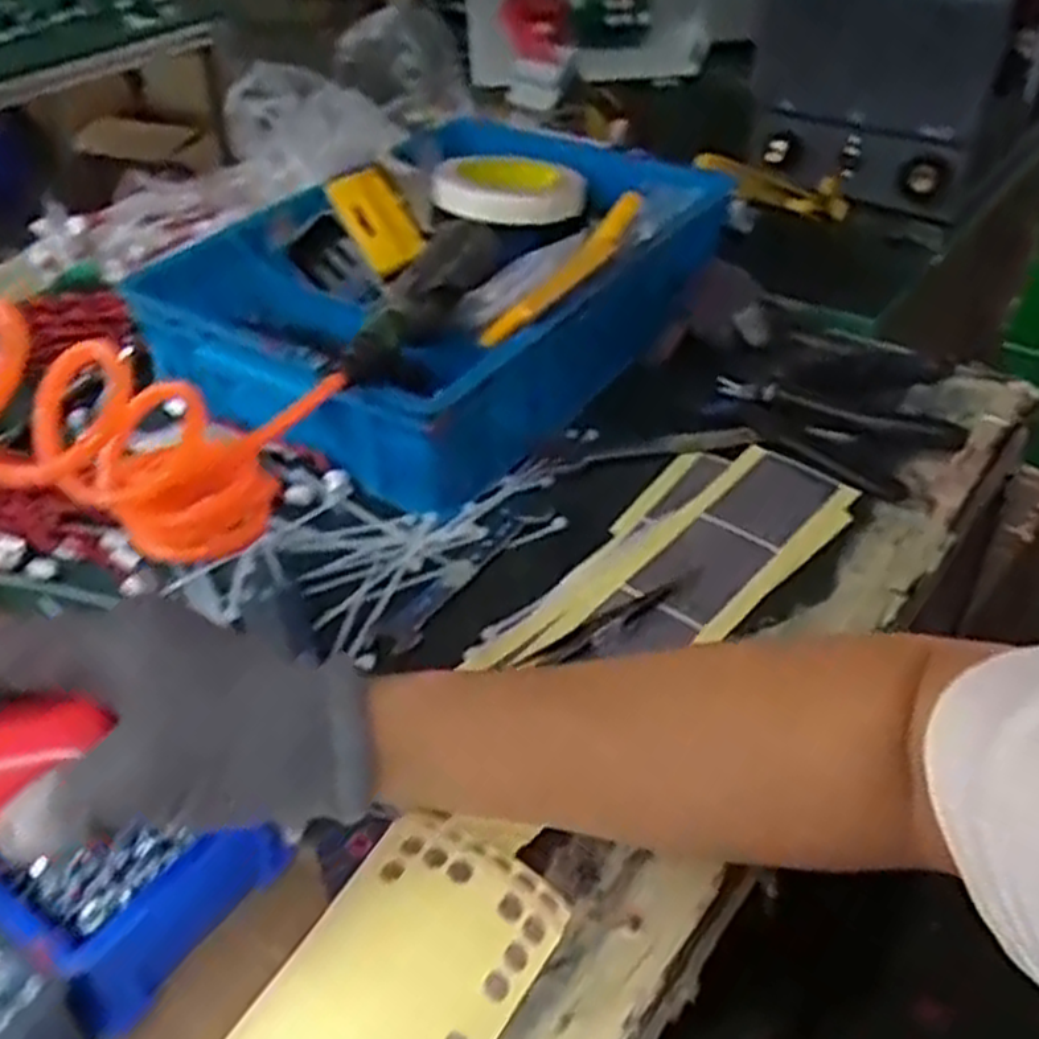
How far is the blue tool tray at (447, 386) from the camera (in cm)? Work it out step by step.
Opposite edges: (221, 421), (726, 176)
Physical span ≈ 40.2 cm
Apparent span = √((726 − 221)² + (421 − 176)²) = 561 px
Focal length ≈ 1020 px
Distance = focal length × physical span / apparent span = 1020 × 40.2 / 561 = 73.1 cm
